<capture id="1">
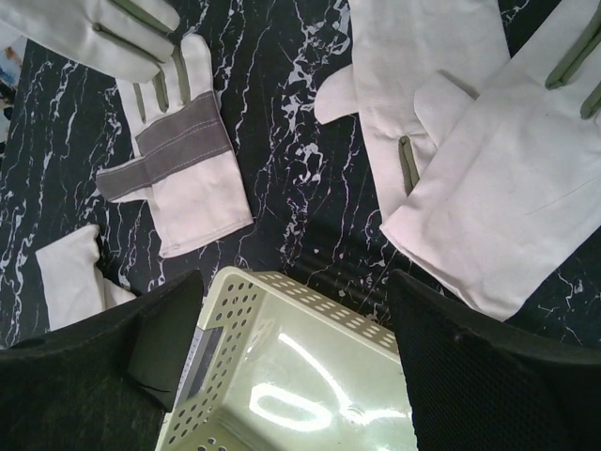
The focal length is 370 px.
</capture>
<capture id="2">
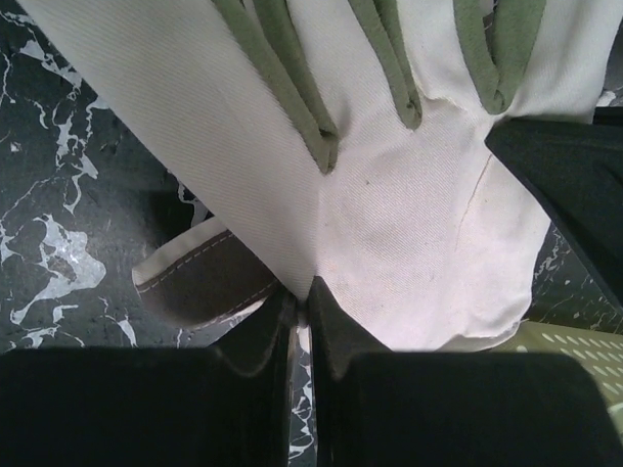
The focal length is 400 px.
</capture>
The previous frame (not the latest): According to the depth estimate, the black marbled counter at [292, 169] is 15.2 inches from the camera.
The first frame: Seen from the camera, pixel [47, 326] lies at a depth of 20.9 inches.
